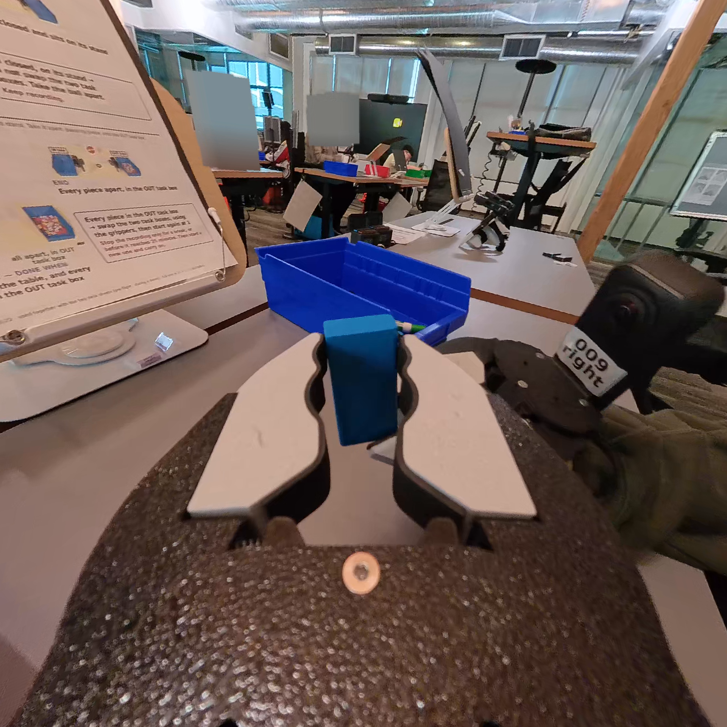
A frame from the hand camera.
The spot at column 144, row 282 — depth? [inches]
12.0 inches
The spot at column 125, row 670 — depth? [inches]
1.6 inches
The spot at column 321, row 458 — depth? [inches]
2.8 inches
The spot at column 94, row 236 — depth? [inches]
11.0 inches
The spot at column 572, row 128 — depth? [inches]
86.8 inches
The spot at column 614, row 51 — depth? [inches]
190.3 inches
